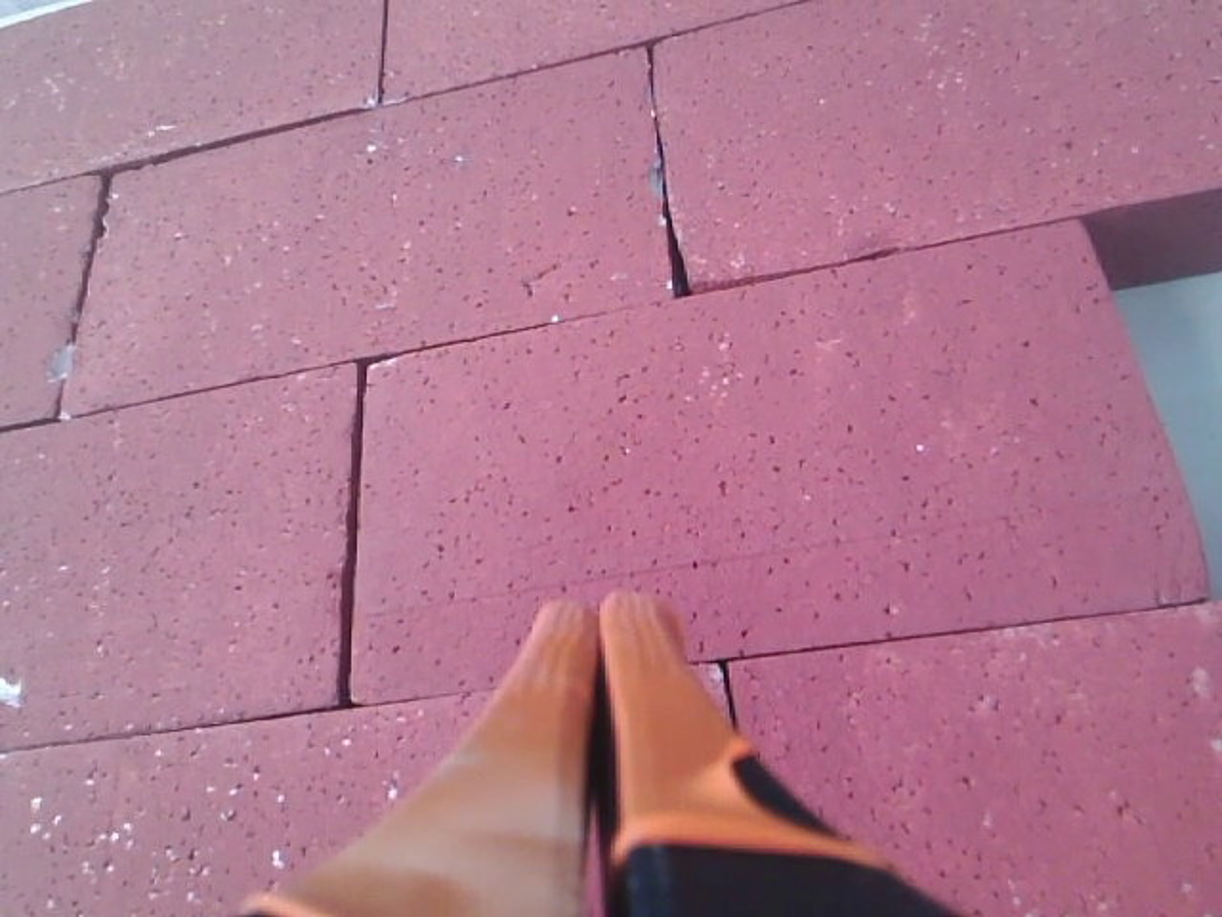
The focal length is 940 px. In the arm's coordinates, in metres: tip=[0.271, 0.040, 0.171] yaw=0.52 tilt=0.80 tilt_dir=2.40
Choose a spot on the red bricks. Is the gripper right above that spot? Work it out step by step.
Red bricks: at (745, 461)
Spot straight below the gripper: (752, 744)
Error right in the picture ≈ 0.001 m
Error up in the picture ≈ 0.081 m
Picture right, in the arm's axes = (cos(yaw), sin(yaw)) = (cos(0.52), sin(0.52)) = (0.868, 0.497)
Picture up, in the arm's axes = (-sin(yaw), cos(yaw)) = (-0.497, 0.868)
Move = error right × picture right + error up × picture up = 0.001 × (0.868, 0.497) + 0.081 × (-0.497, 0.868) = (-0.039, 0.071) m
Target = tip + move = (0.271, 0.040) + (-0.039, 0.071) = (0.232, 0.111) m
Length of the move = √((-0.039)² + 0.071²) = 0.081 m
Lined up (within 0.02 m)? 0.081 ≥ 0.02, so no
